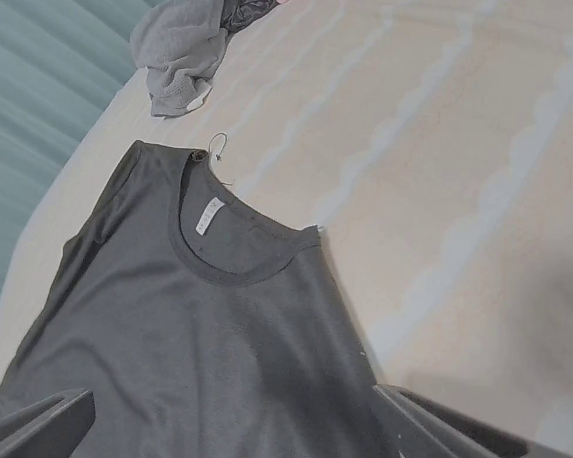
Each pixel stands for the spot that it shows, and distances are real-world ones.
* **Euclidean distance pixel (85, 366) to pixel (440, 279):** 306 millimetres.
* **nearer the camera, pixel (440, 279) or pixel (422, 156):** Pixel (440, 279).
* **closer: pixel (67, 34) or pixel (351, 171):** Pixel (351, 171).
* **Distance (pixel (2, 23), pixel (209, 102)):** 1481 millimetres.
